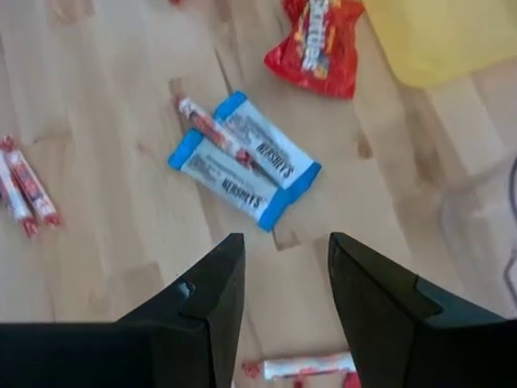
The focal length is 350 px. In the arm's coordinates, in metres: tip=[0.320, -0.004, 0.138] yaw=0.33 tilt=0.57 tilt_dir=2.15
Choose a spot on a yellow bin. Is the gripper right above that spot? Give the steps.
Yellow bin: pixel (444, 37)
Going straight down, the gripper lands at: (308, 256)
Offset right in the image ≈ 0.106 m
Offset up in the image ≈ 0.162 m
Image right, in the arm's axes = (cos(yaw), sin(yaw)) = (cos(0.33), sin(0.33)) = (0.946, 0.324)
Image up, in the arm's axes = (-sin(yaw), cos(yaw)) = (-0.324, 0.946)
Move = offset right × image right + offset up × image up = 0.106 × (0.946, 0.324) + 0.162 × (-0.324, 0.946) = (0.048, 0.188) m
New position = tip + move = (0.320, -0.004) + (0.048, 0.188) = (0.368, 0.184) m
Distance to move = √(0.048² + 0.188²) = 0.194 m
Lined up (within 0.02 m)? 0.194 ≥ 0.02, so no
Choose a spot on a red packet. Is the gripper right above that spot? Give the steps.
Red packet: pixel (312, 59)
Going straight down, the gripper lands at: (308, 256)
Offset right in the image ≈ 0.007 m
Offset up in the image ≈ 0.141 m
Image right, in the arm's axes = (cos(yaw), sin(yaw)) = (cos(0.33), sin(0.33)) = (0.946, 0.324)
Image up, in the arm's axes = (-sin(yaw), cos(yaw)) = (-0.324, 0.946)
Move = offset right × image right + offset up × image up = 0.007 × (0.946, 0.324) + 0.141 × (-0.324, 0.946) = (-0.039, 0.136) m
New position = tip + move = (0.320, -0.004) + (-0.039, 0.136) = (0.281, 0.132) m
Distance to move = √((-0.039)² + 0.136²) = 0.141 m
Lined up (within 0.02 m)? 0.141 ≥ 0.02, so no
